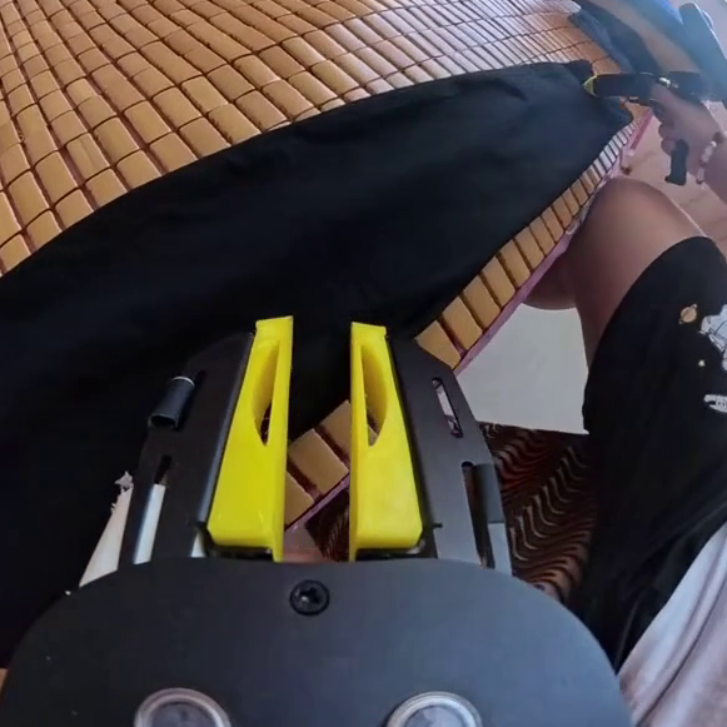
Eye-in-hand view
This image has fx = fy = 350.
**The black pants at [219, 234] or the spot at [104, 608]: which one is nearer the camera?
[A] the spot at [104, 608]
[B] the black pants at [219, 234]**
A

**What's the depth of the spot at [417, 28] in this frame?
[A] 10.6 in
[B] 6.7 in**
A

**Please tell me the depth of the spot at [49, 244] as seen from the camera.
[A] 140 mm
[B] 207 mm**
A

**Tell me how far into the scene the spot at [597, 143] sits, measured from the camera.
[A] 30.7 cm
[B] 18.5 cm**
A

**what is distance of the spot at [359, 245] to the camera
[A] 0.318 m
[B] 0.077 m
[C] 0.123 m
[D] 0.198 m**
D

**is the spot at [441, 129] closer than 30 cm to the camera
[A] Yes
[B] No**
A

